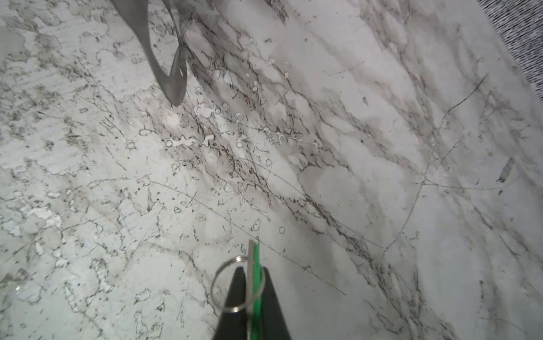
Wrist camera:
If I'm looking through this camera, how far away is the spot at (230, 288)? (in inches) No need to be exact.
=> ~3in
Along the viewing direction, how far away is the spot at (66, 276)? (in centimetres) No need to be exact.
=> ~13cm
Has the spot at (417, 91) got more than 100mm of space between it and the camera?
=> yep
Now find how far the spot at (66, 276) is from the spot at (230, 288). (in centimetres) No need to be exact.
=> ~13cm
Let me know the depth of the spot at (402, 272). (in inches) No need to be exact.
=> ~8in
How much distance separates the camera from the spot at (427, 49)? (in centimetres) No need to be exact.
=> ~28cm
